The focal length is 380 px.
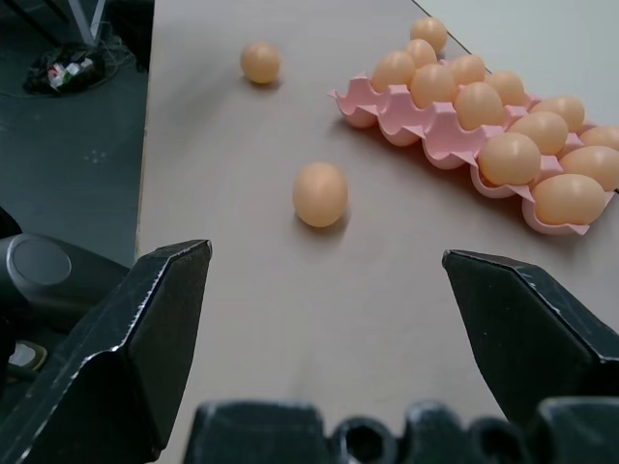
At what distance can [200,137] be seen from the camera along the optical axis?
0.338 metres

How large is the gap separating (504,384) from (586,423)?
0.030m

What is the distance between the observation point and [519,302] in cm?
7.1

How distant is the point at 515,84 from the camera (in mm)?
332

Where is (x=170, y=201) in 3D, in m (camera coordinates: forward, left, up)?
(0.286, 0.101, 0.022)

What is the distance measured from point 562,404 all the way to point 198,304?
73 millimetres

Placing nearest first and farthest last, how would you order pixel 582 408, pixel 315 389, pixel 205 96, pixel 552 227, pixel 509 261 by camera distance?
pixel 582 408 → pixel 509 261 → pixel 315 389 → pixel 552 227 → pixel 205 96

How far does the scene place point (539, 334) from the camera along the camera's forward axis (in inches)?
2.62

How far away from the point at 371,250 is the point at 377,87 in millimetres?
177

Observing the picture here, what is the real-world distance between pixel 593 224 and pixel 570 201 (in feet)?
0.196

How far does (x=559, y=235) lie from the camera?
0.910 feet

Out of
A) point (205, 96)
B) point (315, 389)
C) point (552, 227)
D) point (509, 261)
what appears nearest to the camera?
point (509, 261)

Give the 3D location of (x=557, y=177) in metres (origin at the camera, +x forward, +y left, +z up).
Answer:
(0.262, -0.174, 0.037)

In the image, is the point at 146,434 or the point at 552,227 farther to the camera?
the point at 552,227

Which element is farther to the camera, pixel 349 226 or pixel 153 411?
pixel 349 226

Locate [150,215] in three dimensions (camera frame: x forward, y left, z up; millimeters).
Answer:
(276, 112, 11)

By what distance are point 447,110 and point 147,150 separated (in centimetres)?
25.3

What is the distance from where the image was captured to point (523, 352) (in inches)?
2.78

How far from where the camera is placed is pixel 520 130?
0.297 m

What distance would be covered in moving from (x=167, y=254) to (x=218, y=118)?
307mm

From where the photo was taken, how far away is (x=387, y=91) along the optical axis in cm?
34.2

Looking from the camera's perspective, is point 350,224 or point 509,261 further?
point 350,224

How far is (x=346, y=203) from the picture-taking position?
0.262 m
